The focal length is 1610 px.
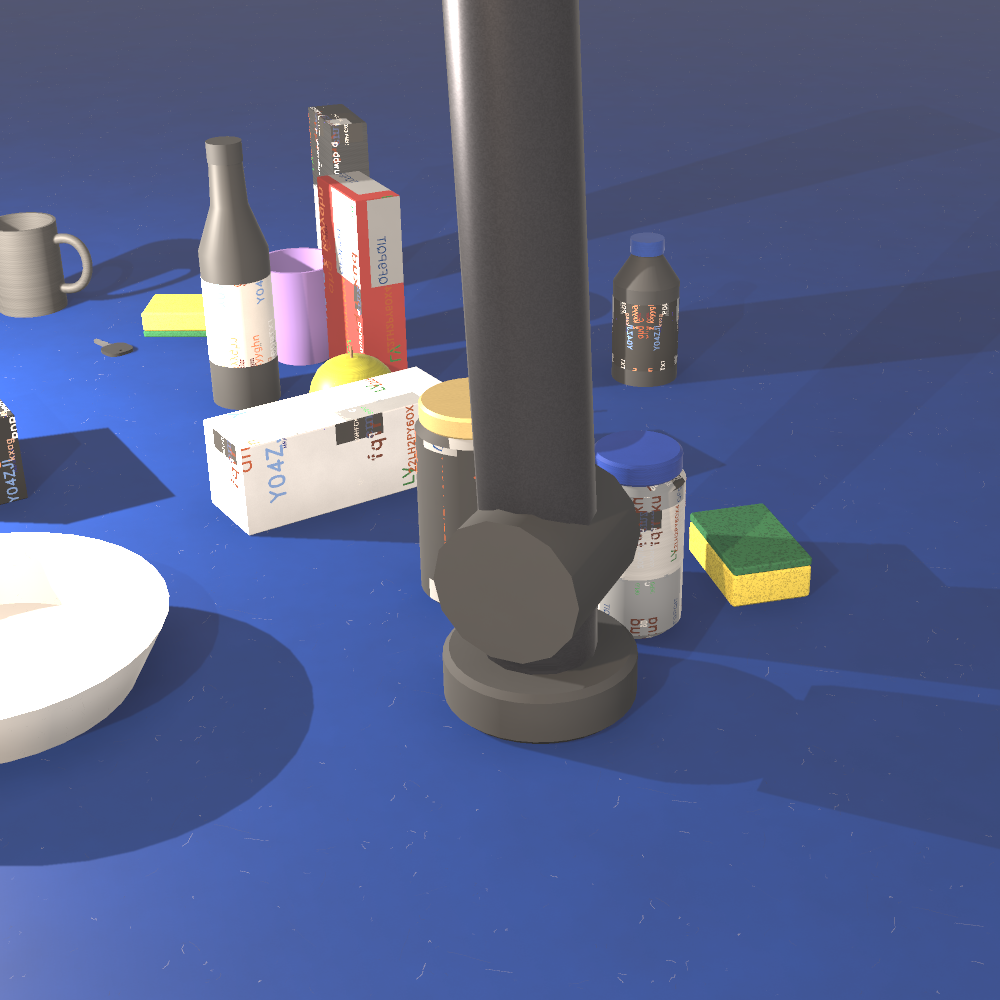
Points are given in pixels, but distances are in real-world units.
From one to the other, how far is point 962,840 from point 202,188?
147.3 cm

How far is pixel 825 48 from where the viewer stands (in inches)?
110.61

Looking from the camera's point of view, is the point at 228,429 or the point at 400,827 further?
the point at 228,429

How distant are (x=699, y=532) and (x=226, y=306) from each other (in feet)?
1.572

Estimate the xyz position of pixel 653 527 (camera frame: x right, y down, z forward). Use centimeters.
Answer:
(9.7, 1.7, 102.2)

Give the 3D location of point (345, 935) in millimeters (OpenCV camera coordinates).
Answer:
(-78, 220, 814)

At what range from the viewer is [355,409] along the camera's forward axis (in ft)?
4.056

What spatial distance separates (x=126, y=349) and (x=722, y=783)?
850 mm

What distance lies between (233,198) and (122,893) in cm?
68.3

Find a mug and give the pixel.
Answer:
(36, 265)

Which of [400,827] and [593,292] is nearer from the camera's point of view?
[400,827]

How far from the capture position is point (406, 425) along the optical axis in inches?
49.10

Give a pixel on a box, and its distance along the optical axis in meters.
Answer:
(363, 268), 1.353 meters

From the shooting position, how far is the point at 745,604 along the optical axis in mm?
1099

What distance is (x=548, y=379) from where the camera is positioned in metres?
0.883

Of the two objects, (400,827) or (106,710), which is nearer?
(400,827)

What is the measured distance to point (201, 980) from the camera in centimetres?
78.7

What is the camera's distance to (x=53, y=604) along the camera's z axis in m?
1.111

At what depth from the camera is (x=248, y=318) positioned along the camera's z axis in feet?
4.544
